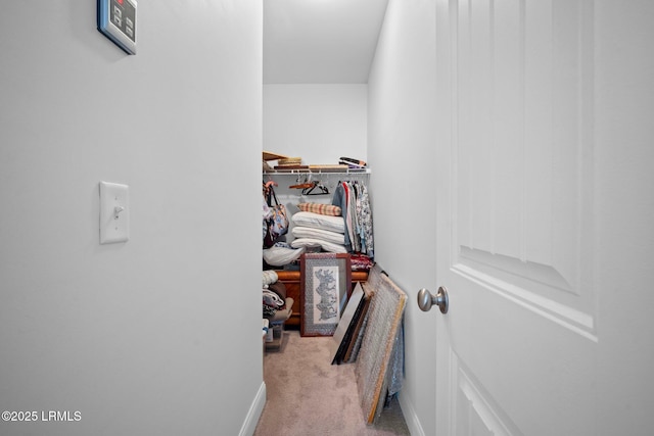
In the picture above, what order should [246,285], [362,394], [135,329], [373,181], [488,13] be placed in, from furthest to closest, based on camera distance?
1. [373,181]
2. [362,394]
3. [246,285]
4. [135,329]
5. [488,13]

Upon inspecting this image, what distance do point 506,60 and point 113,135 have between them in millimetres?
751

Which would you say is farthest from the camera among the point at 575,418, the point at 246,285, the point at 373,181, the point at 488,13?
the point at 373,181

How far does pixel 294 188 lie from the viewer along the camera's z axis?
325 cm

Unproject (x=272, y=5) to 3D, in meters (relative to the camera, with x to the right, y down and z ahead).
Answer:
(-0.42, -1.63, 2.16)

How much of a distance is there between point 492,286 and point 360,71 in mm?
3145

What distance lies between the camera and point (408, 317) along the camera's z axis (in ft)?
5.11

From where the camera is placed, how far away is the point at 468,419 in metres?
0.60

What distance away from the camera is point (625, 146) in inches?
11.3

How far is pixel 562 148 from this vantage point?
0.37m

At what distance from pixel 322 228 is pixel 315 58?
68.6 inches

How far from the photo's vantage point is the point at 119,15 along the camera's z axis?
1.84 ft

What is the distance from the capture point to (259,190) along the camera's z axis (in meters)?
1.65

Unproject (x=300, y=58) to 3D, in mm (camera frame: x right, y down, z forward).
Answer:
(-267, -1634, 2879)

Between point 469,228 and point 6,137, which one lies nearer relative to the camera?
point 6,137

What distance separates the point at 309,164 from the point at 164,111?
2.68 meters

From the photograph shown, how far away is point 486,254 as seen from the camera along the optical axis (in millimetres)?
551

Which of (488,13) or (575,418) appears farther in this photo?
(488,13)

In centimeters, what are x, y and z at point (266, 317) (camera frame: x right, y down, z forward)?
(-47, 77, 218)

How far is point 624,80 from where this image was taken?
11.3 inches

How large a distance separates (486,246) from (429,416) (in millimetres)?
1040

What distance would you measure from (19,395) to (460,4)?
1079 millimetres

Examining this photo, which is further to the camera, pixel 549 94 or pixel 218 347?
pixel 218 347
